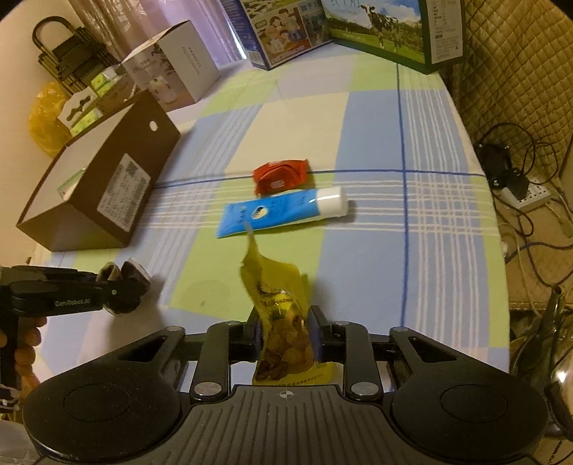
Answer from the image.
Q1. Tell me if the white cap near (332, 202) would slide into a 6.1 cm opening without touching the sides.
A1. yes

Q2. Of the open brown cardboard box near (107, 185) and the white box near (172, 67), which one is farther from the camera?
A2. the white box

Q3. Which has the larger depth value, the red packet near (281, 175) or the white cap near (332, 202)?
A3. the red packet

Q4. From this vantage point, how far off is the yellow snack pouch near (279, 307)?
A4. approx. 12.8 cm

